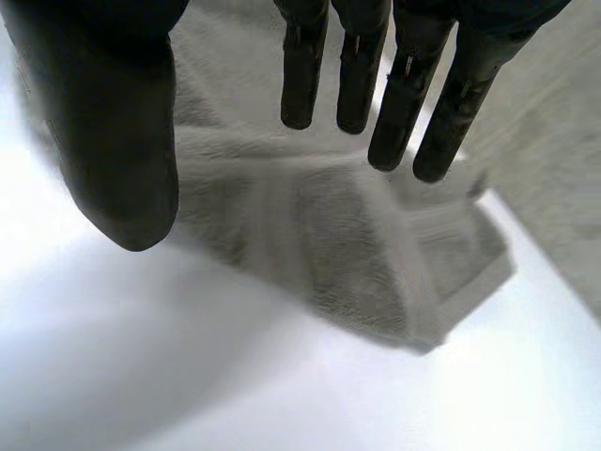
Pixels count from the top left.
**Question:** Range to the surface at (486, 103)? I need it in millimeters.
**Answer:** 640

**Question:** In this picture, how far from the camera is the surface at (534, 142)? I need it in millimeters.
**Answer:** 591

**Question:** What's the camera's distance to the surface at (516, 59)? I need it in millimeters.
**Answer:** 603

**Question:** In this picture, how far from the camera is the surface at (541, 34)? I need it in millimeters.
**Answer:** 576

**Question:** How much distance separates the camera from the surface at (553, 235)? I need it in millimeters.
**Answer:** 578

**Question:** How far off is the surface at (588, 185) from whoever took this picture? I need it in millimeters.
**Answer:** 545

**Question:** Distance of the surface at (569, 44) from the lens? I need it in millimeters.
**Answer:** 551

